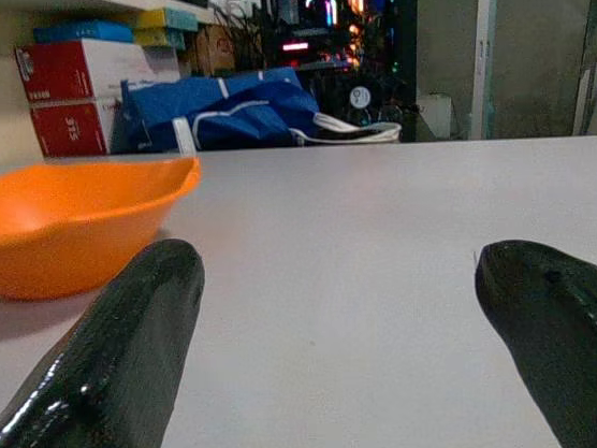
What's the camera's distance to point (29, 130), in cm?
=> 87.4
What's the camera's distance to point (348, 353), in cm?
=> 19.3
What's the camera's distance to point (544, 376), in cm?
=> 7.9
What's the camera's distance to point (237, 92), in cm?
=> 76.7
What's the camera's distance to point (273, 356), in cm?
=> 19.7
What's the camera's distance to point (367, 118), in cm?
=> 98.1
